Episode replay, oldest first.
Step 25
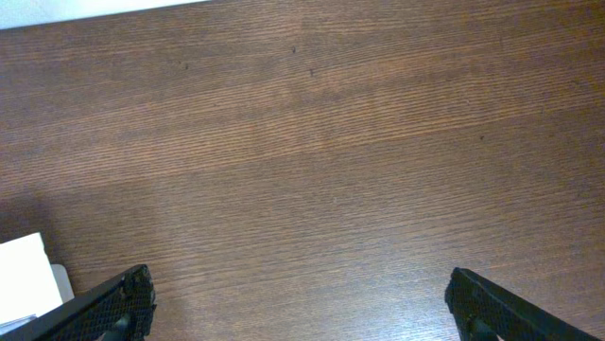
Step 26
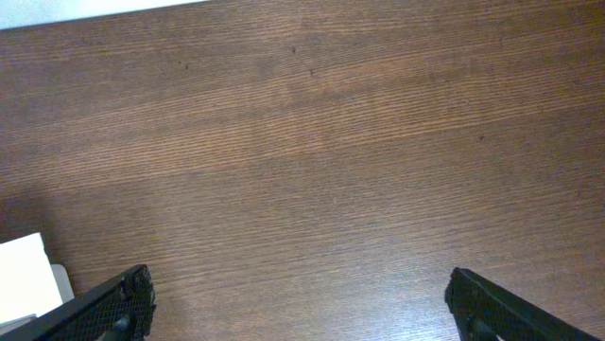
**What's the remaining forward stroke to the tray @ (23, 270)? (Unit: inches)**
4 inches

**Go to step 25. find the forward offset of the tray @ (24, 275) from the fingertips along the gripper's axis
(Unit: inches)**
4 inches

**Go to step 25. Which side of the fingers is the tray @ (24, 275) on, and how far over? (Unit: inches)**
9 inches left

